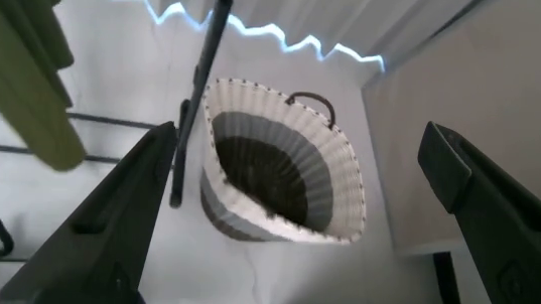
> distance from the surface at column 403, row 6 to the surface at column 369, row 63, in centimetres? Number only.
38.1
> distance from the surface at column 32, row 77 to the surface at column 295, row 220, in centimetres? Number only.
82.7
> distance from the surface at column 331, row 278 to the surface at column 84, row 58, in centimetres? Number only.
120.8
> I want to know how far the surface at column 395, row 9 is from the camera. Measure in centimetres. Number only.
135.5
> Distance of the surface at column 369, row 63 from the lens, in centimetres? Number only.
168.3
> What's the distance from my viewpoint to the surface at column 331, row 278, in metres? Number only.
1.211
